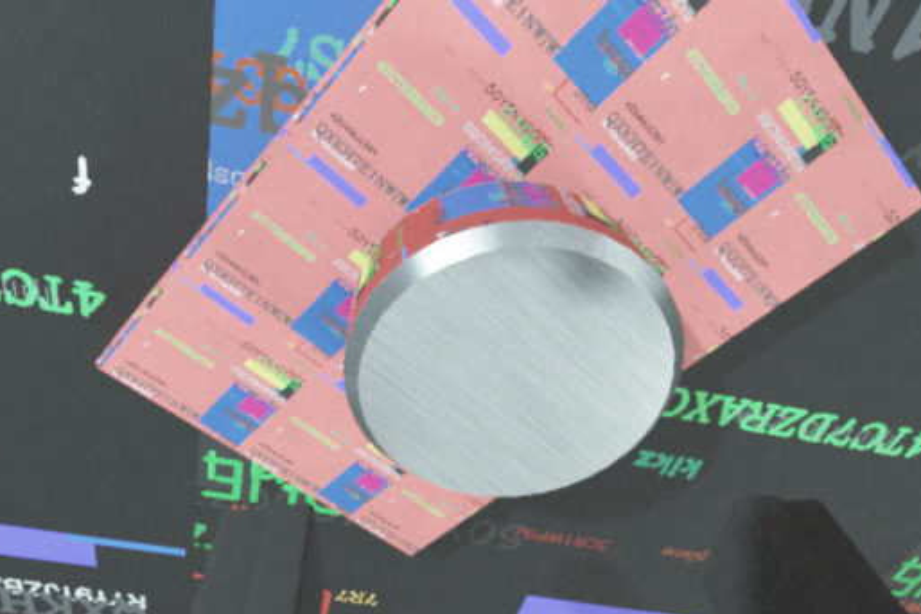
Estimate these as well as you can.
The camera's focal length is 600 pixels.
you're the gripper. is the can less than 10 centimetres from your fingertips? Yes
Could you say whether the point at (381, 306) or the book is closer to the end effector tips? Reply in plain English. Closest is the point at (381, 306).
What lateral offset do the fingertips have to make up to be aligned with the point at (395, 587)? Reply in plain English. About 2.1 centimetres to the left.
State the lateral offset of the point at (79, 557) with respect to the gripper tips. Reply in plain English. It comes to 16.4 centimetres to the left.
what's the forward distance to the point at (79, 557) from the fingertips along the tool axis
Reply in plain English. The point at (79, 557) is 10.9 centimetres ahead.
